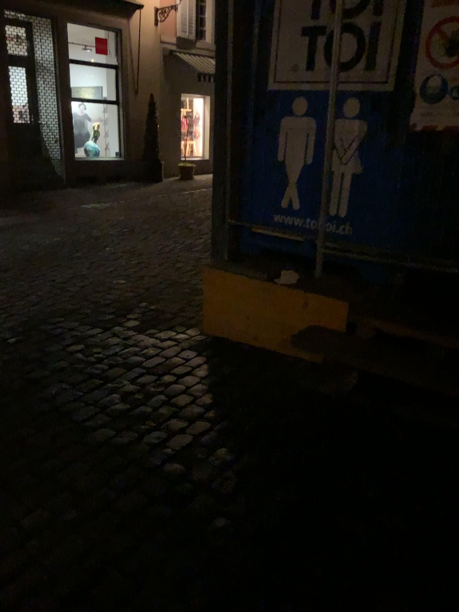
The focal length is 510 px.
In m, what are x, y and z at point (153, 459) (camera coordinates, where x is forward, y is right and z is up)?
(2.26, -0.34, -0.71)

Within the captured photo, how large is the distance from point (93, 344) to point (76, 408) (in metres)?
0.85

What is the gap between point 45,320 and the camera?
3998 millimetres

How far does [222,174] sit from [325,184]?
0.87m

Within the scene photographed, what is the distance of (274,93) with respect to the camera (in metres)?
2.98

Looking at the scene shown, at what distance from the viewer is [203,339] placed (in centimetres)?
351

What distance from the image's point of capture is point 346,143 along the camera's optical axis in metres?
2.79

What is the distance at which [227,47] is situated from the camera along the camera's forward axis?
3.13 meters

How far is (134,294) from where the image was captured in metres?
4.50

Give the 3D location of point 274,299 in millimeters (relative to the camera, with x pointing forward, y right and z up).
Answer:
(3148, 288, 3)

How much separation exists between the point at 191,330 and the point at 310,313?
3.39 feet

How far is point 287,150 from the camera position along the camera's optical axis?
9.88ft

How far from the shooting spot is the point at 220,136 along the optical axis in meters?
3.42

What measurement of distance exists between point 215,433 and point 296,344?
0.67m

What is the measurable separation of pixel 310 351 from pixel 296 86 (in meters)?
1.50

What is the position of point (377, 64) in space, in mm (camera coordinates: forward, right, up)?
(2576, 759, 1195)

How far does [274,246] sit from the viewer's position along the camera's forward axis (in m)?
3.44
